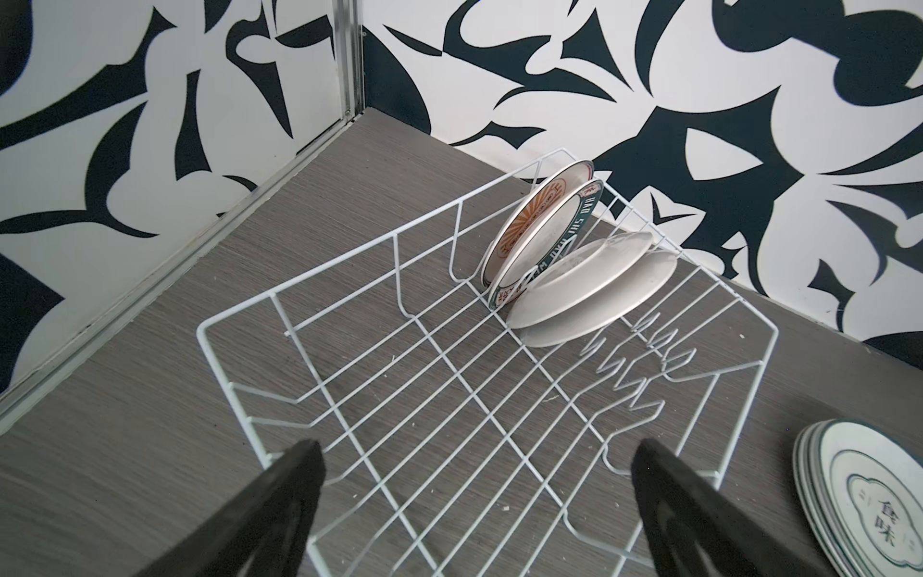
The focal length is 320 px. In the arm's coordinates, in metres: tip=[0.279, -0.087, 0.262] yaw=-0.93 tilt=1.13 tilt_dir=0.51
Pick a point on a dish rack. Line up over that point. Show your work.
Dish rack: at (479, 435)
Going straight down, the gripper lands at: (397, 509)
Gap right in the picture ≈ 0.075 m
Gap up in the picture ≈ 0.061 m
Picture right, in the arm's axes = (cos(yaw), sin(yaw)) = (cos(-0.93), sin(-0.93)) = (0.598, -0.802)
Picture up, in the arm's axes = (-sin(yaw), cos(yaw)) = (0.802, 0.598)
Move = gap right * picture right + gap up * picture up = 0.075 * (0.598, -0.802) + 0.061 * (0.802, 0.598) = (0.094, -0.024) m
Goal = tip + move = (0.279, -0.087) + (0.094, -0.024) = (0.373, -0.111) m
Distance to move = sqrt(0.094^2 + (-0.024)^2) = 0.097 m
Lined up before the move (within 0.02 m)? 0.097 >= 0.02, so no
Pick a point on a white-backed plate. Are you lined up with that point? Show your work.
White-backed plate: at (594, 265)
Going straight down, the gripper lands at: (397, 509)
Gap right in the picture ≈ 0.148 m
Gap up in the picture ≈ 0.175 m
Picture right, in the arm's axes = (cos(yaw), sin(yaw)) = (cos(-0.93), sin(-0.93)) = (0.598, -0.802)
Picture up, in the arm's axes = (-sin(yaw), cos(yaw)) = (0.802, 0.598)
Move = gap right * picture right + gap up * picture up = 0.148 * (0.598, -0.802) + 0.175 * (0.802, 0.598) = (0.229, -0.014) m
Goal = tip + move = (0.279, -0.087) + (0.229, -0.014) = (0.508, -0.101) m
Distance to move = sqrt(0.229^2 + (-0.014)^2) = 0.229 m
Lined up (within 0.02 m)? 0.229 >= 0.02, so no
